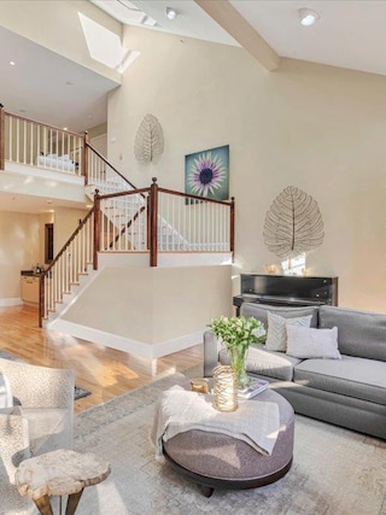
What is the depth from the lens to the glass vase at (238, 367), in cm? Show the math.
Edges: (237, 345), (245, 389)
Real size across the line of sight ~ 32.1 cm
Size in the image = sqrt((245 - 237)**2 + (389 - 345)**2) = 45 px
Focal length ~ 360 px
Distance from the camera = focal length * real size / size in the image = 360 * 32.1 / 45 = 256.8 cm
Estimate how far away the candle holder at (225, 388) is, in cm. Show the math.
Edges: (225, 365), (225, 412)
Real size across the line of sight ~ 31.0 cm
Size in the image = 412 - 365 = 47 px
Distance from the camera = focal length * real size / size in the image = 360 * 31.0 / 47 = 237.4 cm
